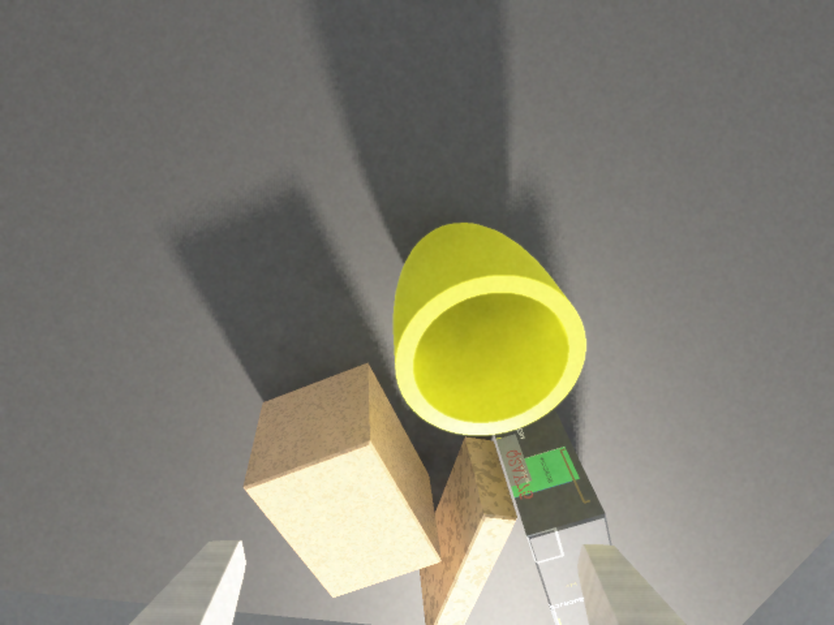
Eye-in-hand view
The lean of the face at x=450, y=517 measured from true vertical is 0°.
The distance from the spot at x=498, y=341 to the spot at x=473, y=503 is 6.5 centimetres.
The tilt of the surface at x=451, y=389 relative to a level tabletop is 89°.
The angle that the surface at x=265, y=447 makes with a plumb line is 0°.
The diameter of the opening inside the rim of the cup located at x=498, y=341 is 3.8 centimetres.
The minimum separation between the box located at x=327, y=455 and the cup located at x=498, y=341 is 2.4 centimetres.
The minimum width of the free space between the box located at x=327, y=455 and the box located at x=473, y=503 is 0.9 centimetres.
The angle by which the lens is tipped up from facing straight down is 30°.
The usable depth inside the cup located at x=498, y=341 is 5.3 centimetres.
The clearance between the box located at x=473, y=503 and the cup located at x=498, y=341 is 5.1 centimetres.
